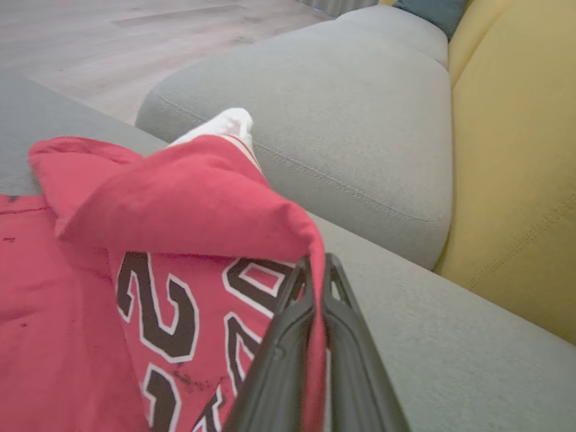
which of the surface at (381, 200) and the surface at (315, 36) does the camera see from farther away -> surface at (315, 36)
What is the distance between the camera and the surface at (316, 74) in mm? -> 658
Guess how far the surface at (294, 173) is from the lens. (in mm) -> 454
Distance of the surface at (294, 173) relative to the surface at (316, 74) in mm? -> 320
